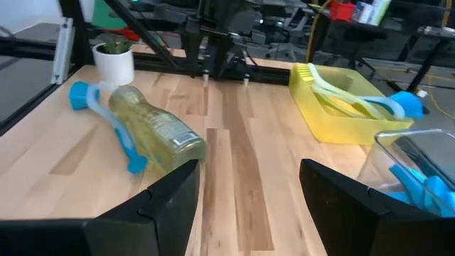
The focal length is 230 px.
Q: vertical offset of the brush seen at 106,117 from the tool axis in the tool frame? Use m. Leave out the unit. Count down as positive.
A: 0.068
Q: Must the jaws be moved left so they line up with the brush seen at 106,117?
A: Yep
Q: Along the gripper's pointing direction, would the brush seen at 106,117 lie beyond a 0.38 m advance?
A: Nope
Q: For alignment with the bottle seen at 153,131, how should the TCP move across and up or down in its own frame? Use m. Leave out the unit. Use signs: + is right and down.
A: (-0.121, 0.063)
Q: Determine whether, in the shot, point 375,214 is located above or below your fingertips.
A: Below
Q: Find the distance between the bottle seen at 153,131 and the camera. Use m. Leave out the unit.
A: 0.320
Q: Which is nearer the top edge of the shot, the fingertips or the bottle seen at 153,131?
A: The bottle seen at 153,131
